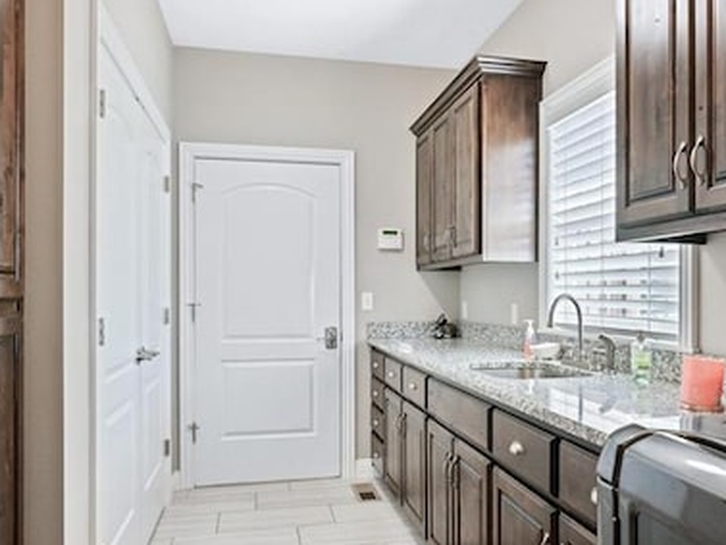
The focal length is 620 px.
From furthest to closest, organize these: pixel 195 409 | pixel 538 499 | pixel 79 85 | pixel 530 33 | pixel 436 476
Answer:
pixel 195 409
pixel 530 33
pixel 436 476
pixel 79 85
pixel 538 499

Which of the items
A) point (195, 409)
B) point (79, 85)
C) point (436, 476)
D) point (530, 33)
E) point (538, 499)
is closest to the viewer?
point (538, 499)

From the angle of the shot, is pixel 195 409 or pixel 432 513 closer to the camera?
pixel 432 513

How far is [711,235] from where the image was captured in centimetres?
181

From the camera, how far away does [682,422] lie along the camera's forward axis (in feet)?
3.29

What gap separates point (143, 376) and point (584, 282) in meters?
2.11

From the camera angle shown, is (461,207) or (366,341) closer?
(461,207)

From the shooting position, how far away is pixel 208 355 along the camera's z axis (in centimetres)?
401

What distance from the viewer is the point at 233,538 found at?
10.4ft

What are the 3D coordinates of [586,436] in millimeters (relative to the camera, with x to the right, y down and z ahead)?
(510, 373, 1370)

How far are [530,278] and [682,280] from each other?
1198mm

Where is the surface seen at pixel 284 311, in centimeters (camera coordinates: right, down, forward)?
(-50, 25, 409)

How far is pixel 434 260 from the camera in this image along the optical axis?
3.76m

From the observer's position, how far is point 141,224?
305 centimetres

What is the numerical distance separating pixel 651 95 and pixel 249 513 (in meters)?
2.97

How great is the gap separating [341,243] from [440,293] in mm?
747

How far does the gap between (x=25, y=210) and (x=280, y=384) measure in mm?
2480

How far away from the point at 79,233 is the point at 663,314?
1.93 meters

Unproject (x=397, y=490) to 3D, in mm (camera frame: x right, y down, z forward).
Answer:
(194, 1172, 3327)

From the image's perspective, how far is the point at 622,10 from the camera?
176cm

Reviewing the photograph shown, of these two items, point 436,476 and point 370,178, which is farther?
point 370,178

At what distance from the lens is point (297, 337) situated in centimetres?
410

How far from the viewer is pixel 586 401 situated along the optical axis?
1684 millimetres
